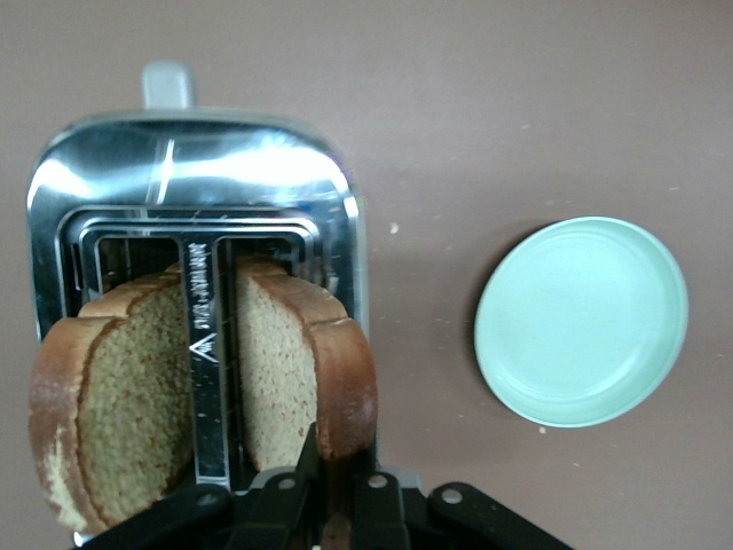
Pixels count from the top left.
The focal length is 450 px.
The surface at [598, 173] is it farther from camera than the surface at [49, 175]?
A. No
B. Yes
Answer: B.
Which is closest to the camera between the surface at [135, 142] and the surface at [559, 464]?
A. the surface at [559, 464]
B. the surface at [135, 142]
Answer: B.
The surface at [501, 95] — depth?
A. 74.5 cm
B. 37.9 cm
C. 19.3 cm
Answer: B.
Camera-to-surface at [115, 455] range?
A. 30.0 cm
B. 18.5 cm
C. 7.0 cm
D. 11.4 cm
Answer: B.
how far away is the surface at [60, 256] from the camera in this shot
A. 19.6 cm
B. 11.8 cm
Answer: A.
